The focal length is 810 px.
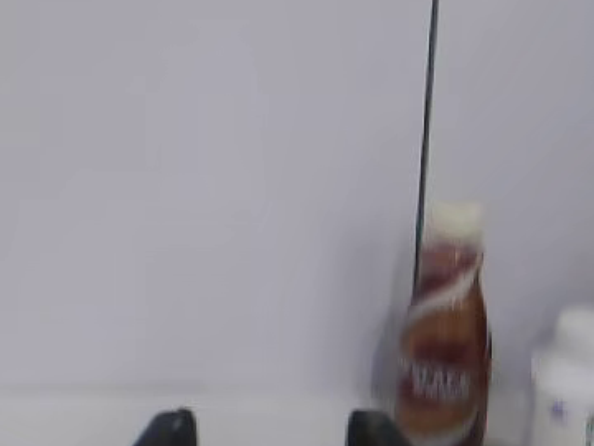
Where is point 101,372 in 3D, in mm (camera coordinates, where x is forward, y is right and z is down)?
(564, -138, 106)

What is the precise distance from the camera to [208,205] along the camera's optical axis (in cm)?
53.5

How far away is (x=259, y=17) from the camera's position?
507 mm

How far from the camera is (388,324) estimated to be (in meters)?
0.569

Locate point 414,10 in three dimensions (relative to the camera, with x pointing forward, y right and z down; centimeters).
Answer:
(51.3, 7.2, -13.1)

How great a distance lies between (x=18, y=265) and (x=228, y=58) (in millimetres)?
197

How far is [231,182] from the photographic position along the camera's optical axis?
53.2 centimetres

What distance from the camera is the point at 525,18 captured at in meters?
0.522

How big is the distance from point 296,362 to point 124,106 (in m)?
0.212

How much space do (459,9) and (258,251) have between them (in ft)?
0.656

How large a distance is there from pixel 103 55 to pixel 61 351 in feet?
0.673

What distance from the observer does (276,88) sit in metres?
0.518

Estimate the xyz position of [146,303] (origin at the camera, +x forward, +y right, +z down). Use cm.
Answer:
(55.2, -10.4, 5.5)

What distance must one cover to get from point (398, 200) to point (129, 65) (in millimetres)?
195

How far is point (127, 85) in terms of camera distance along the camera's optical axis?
51.2 centimetres

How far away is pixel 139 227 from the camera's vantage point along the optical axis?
0.536m

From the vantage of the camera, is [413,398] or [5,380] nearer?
[413,398]

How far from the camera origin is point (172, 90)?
0.514 meters

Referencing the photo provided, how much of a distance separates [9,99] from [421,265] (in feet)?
0.913
